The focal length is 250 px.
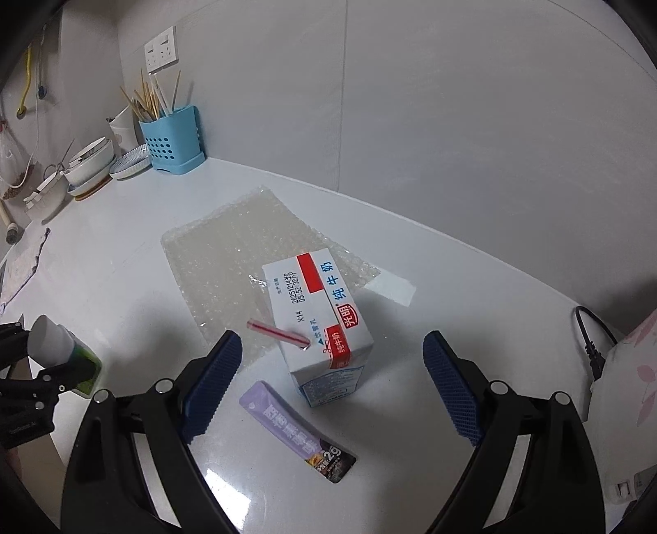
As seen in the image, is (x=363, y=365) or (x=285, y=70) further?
(x=285, y=70)

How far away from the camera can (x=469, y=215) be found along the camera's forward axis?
275mm

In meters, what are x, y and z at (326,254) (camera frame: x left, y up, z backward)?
(0.005, 0.008, -0.142)

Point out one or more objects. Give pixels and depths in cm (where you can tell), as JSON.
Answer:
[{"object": "red-striped straw", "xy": [275, 330], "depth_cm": 11.1}, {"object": "black cable", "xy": [591, 349]}, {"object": "bottle", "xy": [58, 349]}, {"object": "purple sachet", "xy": [295, 431], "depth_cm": 16.2}]

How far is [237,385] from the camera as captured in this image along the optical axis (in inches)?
7.39

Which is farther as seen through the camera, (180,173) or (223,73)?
(180,173)

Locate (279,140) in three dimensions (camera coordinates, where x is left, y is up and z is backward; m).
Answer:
(0.086, 0.198, -0.350)

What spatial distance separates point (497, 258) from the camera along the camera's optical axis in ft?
0.947

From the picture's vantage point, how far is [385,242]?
30.1 centimetres

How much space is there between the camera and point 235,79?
295 mm

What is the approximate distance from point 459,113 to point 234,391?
0.340m

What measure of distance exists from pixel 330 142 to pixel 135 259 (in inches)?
12.59

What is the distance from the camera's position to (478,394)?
0.216ft

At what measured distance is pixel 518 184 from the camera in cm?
21.3

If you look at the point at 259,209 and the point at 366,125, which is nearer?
the point at 366,125

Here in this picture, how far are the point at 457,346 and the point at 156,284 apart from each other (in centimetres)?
34.1

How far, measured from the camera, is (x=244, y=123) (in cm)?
35.5

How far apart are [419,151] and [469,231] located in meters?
0.121
